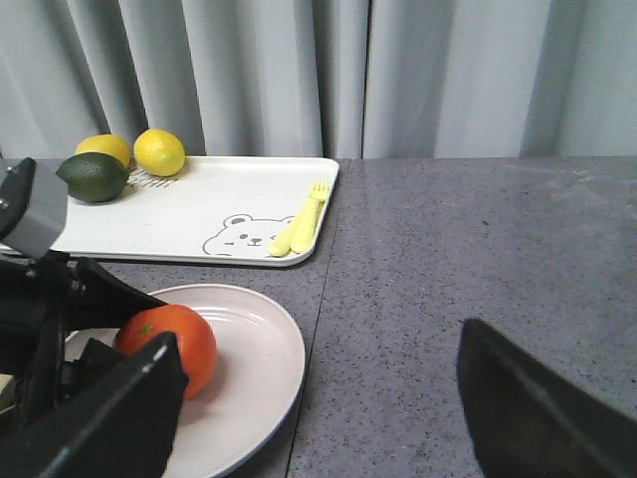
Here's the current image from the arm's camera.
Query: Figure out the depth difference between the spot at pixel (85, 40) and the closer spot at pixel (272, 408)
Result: The additional distance from the camera to the spot at pixel (85, 40), beyond the spot at pixel (272, 408), is 36.7cm.
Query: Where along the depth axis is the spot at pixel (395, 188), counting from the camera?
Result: The spot at pixel (395, 188) is at a depth of 64.6cm.
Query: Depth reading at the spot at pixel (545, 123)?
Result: Relative to the camera, the spot at pixel (545, 123) sits at a depth of 70.1cm.
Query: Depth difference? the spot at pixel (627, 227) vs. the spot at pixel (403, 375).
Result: Relative to the camera, the spot at pixel (627, 227) is deeper than the spot at pixel (403, 375) by 15.8cm.
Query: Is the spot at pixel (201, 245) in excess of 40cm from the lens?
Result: yes
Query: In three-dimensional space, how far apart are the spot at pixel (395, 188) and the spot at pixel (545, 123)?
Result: The spot at pixel (545, 123) lies at a distance from the spot at pixel (395, 188) of about 24.7cm.
